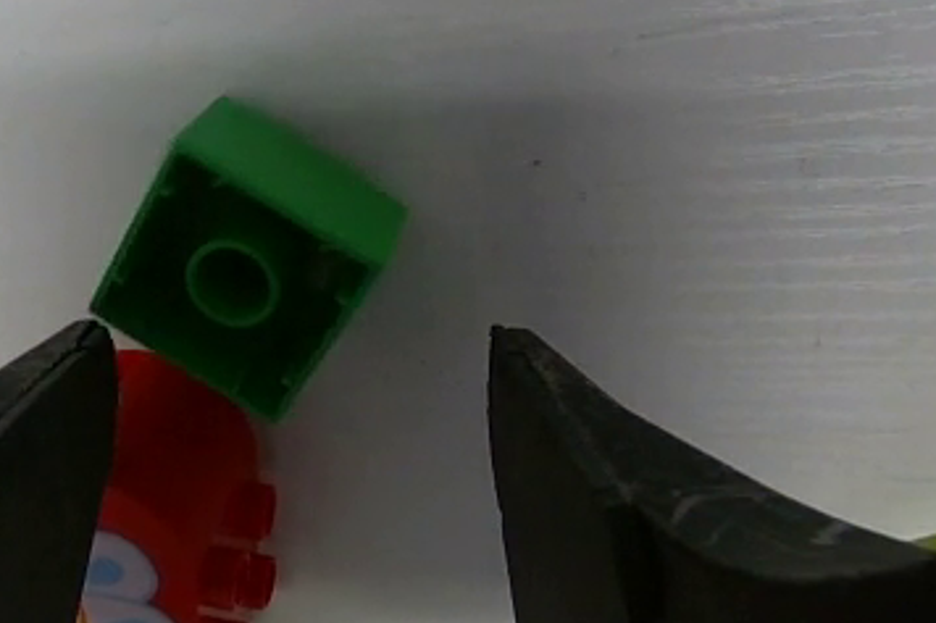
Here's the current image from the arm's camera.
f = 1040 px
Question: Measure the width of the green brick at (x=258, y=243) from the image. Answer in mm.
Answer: 32

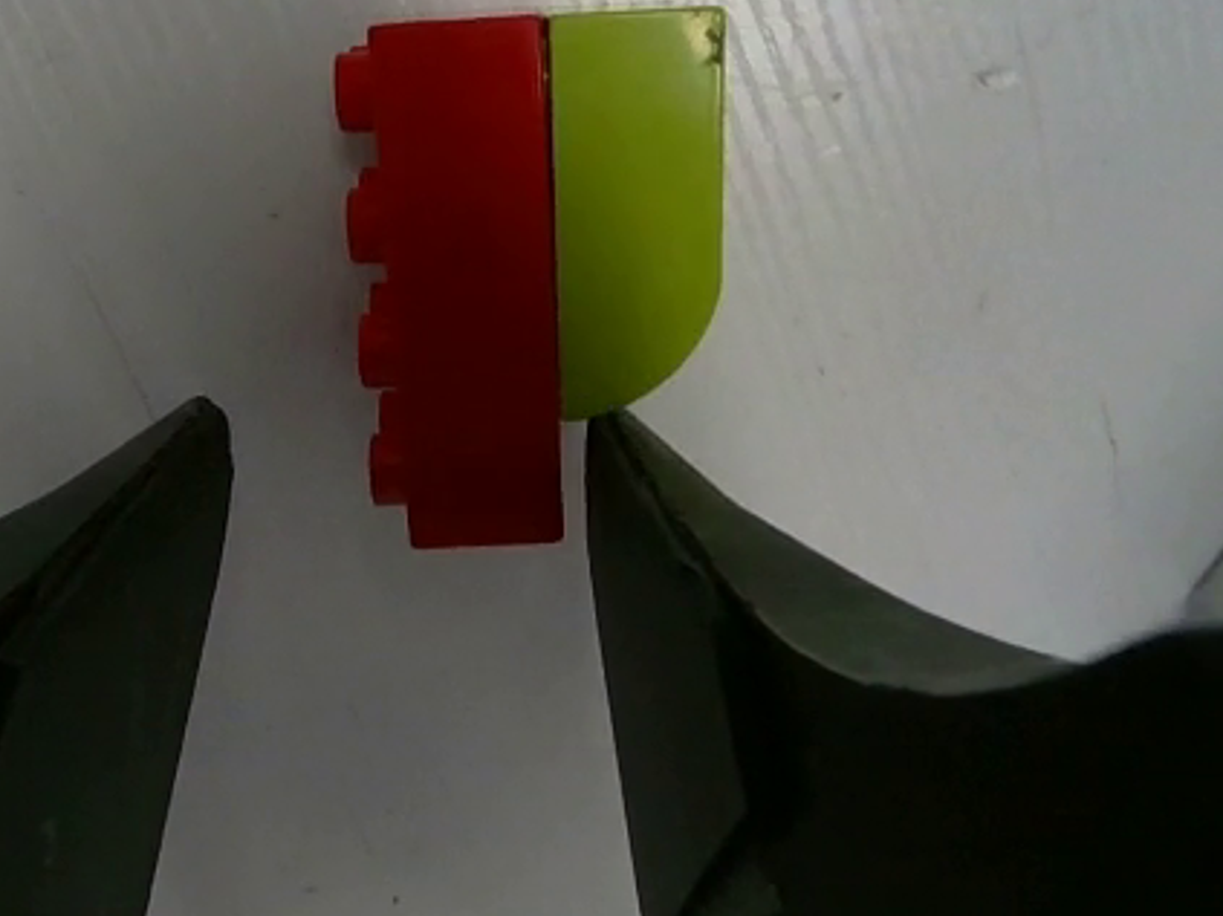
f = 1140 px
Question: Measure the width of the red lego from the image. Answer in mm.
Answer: 21

